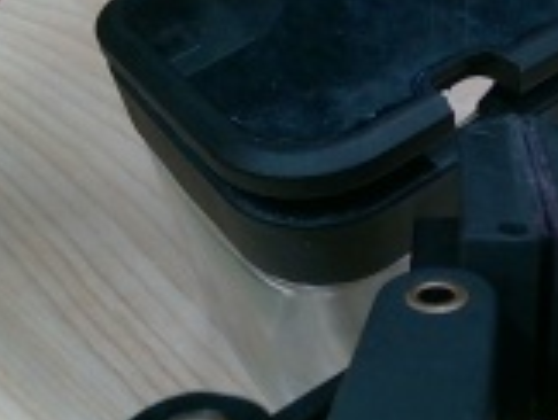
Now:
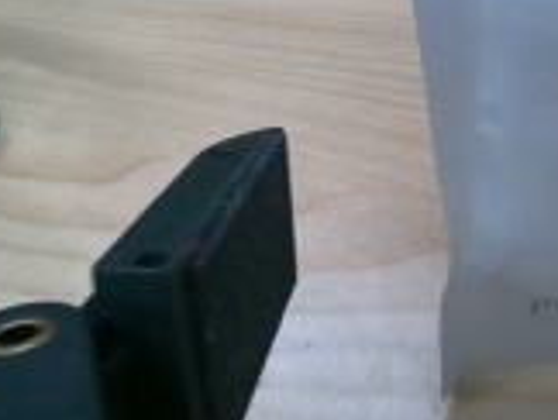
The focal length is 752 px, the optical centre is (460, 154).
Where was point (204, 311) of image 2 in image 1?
on the gripper
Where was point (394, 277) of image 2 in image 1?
out of view
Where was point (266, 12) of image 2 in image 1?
out of view
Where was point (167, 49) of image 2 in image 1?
out of view
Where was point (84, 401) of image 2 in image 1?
on the gripper
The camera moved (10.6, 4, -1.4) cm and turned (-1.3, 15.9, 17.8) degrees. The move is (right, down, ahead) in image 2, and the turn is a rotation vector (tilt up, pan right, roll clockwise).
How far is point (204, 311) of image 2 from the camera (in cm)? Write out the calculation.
Same point in image 1: it moves with the camera, so can't triangulate
Estimated depth ≈ 7.1 cm
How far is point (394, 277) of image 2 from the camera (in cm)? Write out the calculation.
Same point in image 1: out of view, so can't triangulate
Estimated depth ≈ 17.2 cm
